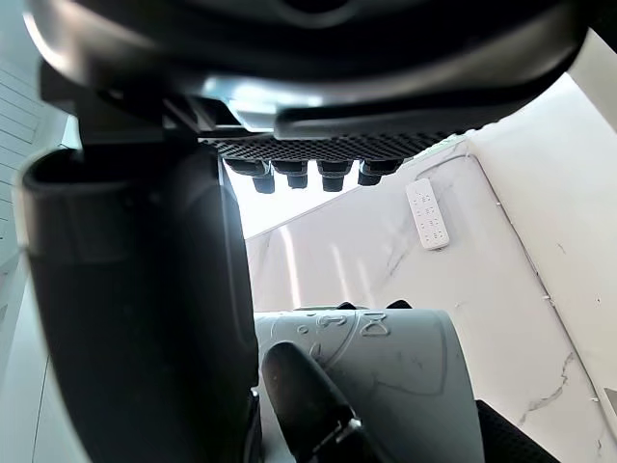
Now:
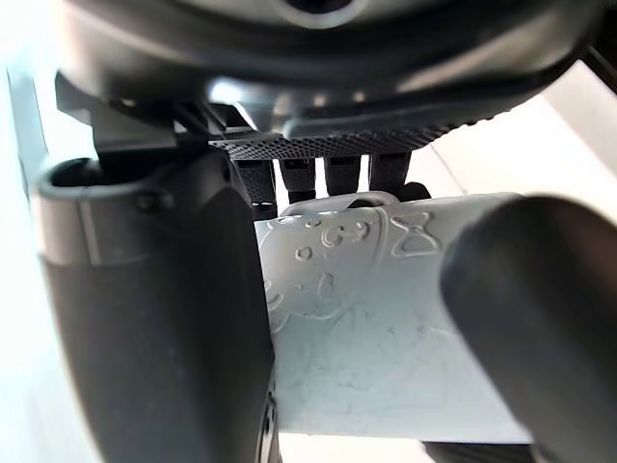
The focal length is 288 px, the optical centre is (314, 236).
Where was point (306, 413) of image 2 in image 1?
out of view
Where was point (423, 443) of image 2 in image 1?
out of view
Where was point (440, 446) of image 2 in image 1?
out of view
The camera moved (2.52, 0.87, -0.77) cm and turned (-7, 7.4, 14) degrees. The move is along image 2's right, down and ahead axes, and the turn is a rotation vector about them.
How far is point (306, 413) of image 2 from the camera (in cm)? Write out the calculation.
In image 1: out of view, so can't triangulate
Estimated depth ≈ 7.2 cm
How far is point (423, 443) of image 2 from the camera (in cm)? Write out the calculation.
In image 1: out of view, so can't triangulate
Estimated depth ≈ 7.1 cm
